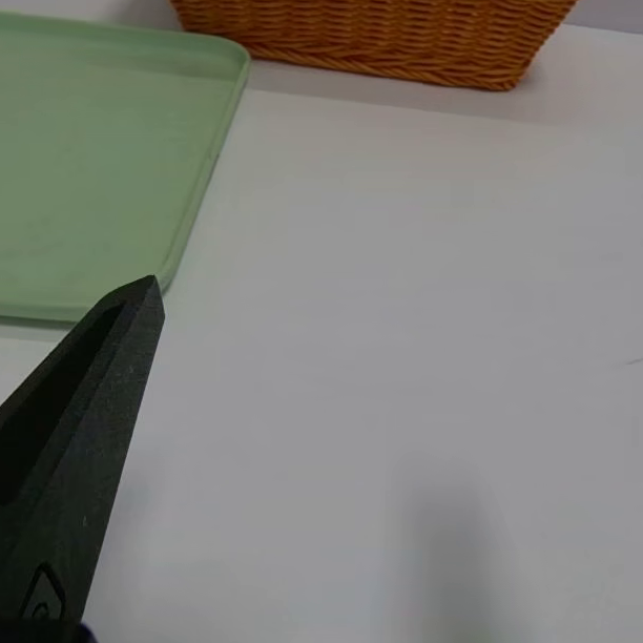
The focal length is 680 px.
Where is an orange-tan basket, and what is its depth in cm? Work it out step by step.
Position in the image: (436, 14)
Edge pixels: (179, 17), (563, 17)
Size in pixels = 563 - 179 = 384 px
True size: about 24.0 cm
Distance from the camera = focal length * true size / size in pixels = 680 * 24.0 / 384 = 42.5 cm
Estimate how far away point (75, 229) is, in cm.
29.6
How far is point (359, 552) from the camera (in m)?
0.20
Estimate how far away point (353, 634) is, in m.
0.18
